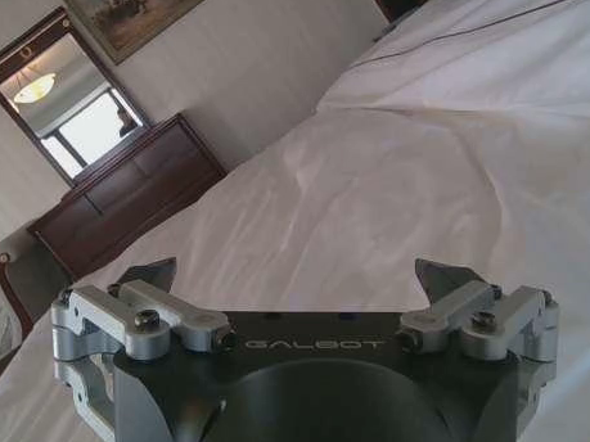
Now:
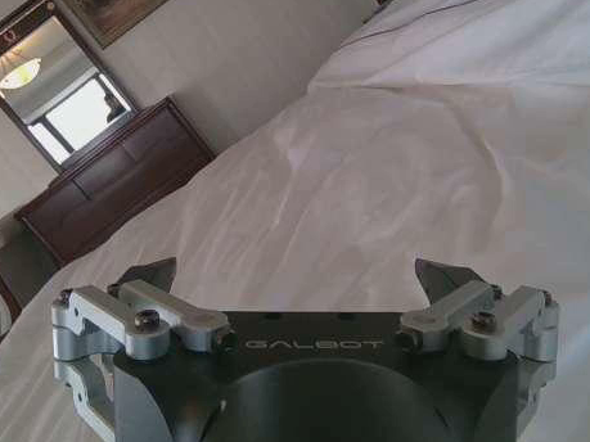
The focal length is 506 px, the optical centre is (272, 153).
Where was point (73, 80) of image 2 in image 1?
[87, 94]
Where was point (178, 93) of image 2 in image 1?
[189, 109]
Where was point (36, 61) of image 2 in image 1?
[51, 76]
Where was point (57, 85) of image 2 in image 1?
[70, 99]
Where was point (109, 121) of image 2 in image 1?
[122, 136]
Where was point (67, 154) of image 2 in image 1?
[80, 168]
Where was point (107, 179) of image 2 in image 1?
[118, 193]
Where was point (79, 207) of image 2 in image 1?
[91, 222]
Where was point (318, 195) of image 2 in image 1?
[325, 219]
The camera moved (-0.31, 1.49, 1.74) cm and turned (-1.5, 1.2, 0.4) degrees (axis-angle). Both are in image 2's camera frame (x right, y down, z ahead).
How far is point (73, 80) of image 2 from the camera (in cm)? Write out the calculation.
Same point in image 1: (87, 94)
Lens distortion: small
Corrected for the turn = (87, 94) rotated by (1.5, -1.2, -0.4) degrees = (74, 81)
Shift in x = 74 - 73 = 1 px, too small to triangulate
Depth by eye ≈ 329.4 cm
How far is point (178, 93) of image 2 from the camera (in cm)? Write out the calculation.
Same point in image 1: (189, 109)
Lens distortion: small
Corrected for the turn = (189, 109) rotated by (1.5, -1.2, -0.4) degrees = (177, 96)
Shift in y = 96 - 93 = 3 px, too small to triangulate
Depth by eye ≈ 342.2 cm
